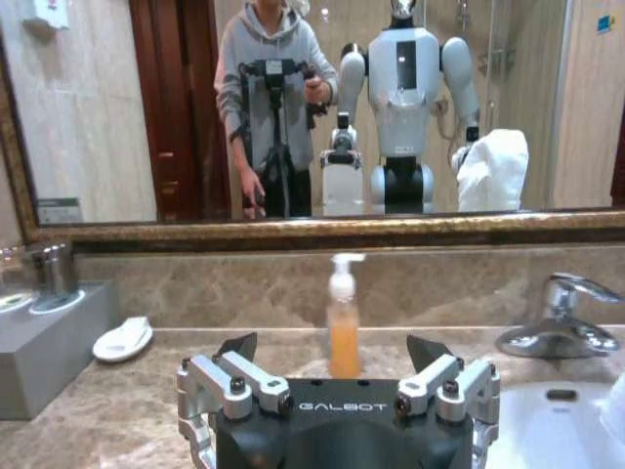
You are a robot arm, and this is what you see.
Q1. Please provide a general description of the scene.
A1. The photograph shows a bathroom with a marble-patterned countertop, a sink with a metal faucet, and various toiletry items beneath a framed mirror. The mirror reflects a person in a grey hooded top standing beside a white and black robot. A black and silver gripper is visible in the foreground.

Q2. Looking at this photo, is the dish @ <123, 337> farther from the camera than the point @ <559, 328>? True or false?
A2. true

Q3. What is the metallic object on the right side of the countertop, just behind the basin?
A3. It is a silver-coloured faucet with a lever handle.

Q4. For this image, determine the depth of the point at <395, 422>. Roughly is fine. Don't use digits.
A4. eleven centimetres

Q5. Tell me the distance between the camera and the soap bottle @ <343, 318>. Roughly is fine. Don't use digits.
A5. forty-two centimetres

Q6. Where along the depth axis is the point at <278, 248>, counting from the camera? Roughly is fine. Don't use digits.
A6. fifty-one centimetres

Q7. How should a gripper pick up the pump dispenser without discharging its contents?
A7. It should grasp the body of the dispenser from the sides, keep it upright, and avoid pressing down on the pump head.

